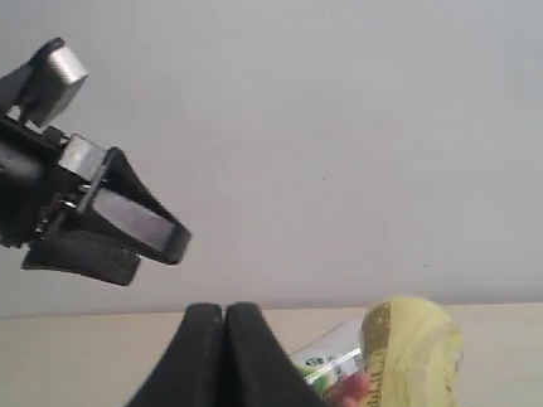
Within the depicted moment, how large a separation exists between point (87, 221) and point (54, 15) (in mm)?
492

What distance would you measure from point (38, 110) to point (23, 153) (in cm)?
3.8

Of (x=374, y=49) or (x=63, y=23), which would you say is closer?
(x=374, y=49)

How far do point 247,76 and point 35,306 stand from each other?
0.525 meters

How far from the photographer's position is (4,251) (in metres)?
0.932

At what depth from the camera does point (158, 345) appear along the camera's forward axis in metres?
0.798

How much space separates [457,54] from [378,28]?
3.31 inches

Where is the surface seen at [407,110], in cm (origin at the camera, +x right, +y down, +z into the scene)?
(14.7, -10.1, 68.5)

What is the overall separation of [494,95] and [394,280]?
247mm

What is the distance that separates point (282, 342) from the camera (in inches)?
29.24

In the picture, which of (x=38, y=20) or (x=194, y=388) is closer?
(x=194, y=388)

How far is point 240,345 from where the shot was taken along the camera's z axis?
0.322 feet

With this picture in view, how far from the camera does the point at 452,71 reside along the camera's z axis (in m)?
0.656

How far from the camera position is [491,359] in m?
0.631

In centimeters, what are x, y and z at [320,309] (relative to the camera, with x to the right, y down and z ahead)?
(6.1, 13.2, 79.5)

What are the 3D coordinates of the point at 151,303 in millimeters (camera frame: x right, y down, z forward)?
(-173, 144, 894)

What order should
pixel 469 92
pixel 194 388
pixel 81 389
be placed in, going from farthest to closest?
pixel 81 389
pixel 469 92
pixel 194 388

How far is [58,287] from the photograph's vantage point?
93.4cm

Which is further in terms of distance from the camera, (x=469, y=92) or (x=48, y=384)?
(x=48, y=384)

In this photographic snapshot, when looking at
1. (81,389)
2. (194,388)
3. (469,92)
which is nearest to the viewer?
(194,388)

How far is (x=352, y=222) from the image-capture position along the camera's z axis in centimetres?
75.7

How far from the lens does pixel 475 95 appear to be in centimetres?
66.0

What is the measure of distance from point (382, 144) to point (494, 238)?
16.1 centimetres
